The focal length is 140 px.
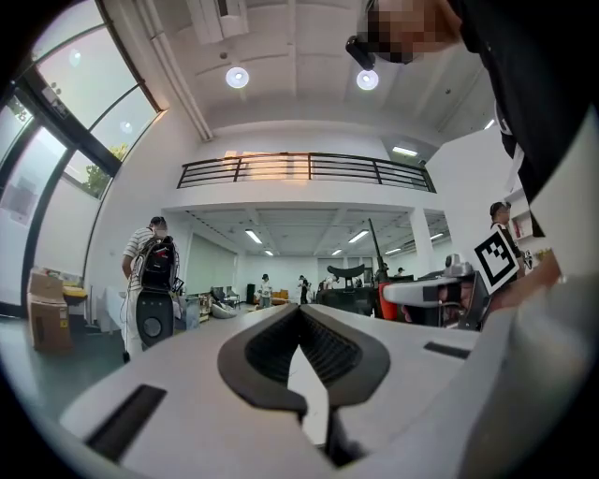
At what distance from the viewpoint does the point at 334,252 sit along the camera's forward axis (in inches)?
242.18

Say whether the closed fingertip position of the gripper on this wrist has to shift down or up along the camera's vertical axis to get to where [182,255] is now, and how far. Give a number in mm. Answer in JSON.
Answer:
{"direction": "down", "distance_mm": 444}

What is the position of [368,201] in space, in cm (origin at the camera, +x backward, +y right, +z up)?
(-235.7, 125.4, 63.6)

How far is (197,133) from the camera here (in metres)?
2.930

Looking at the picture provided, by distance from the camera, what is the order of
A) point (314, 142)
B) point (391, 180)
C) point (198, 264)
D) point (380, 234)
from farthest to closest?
point (380, 234), point (198, 264), point (314, 142), point (391, 180)

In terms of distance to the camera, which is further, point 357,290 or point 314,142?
point 314,142

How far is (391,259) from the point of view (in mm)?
5840

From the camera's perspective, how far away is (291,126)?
3267 millimetres

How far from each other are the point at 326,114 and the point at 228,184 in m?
3.189

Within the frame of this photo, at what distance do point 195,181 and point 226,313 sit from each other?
4.109 meters

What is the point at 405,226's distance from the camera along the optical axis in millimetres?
3909

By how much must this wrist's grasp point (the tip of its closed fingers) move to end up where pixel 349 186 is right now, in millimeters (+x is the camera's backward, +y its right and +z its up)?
(-2308, 921, 972)

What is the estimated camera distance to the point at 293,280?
649.9 cm

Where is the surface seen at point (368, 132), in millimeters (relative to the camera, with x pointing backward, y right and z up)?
(-3339, 2040, 3070)

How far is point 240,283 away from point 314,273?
3.623 m

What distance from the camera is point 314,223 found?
3750 millimetres

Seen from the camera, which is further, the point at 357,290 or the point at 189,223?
the point at 189,223

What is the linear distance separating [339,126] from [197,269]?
5939mm

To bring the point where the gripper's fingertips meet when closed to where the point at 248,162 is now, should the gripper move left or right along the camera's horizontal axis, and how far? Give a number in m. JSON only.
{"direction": "left", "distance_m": 1.115}

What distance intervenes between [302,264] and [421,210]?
523.6cm

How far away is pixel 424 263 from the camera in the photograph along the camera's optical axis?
6.995ft

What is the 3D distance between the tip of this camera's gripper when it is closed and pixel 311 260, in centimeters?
668.3

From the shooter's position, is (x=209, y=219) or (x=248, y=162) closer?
(x=248, y=162)

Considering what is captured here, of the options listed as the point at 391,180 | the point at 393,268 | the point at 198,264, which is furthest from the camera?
the point at 393,268

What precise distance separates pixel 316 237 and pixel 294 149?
291.2 cm

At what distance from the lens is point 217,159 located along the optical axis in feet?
9.134

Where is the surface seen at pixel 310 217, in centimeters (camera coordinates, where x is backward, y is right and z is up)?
(-342.6, 28.3, 47.4)
